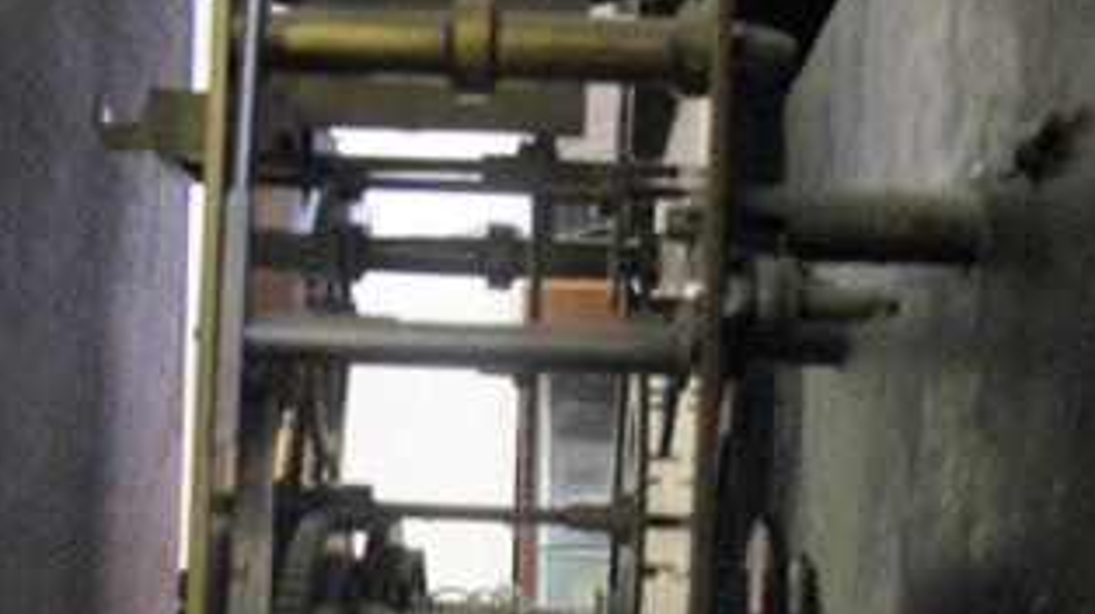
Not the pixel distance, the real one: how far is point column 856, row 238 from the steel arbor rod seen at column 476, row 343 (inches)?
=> Around 2.2in, point to point.
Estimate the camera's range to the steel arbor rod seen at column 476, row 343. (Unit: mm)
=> About 309mm.
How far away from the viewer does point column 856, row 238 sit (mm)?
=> I'd estimate 325mm.
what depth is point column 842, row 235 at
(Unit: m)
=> Roughly 0.326m.
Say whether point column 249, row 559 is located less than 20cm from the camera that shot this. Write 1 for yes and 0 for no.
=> 0
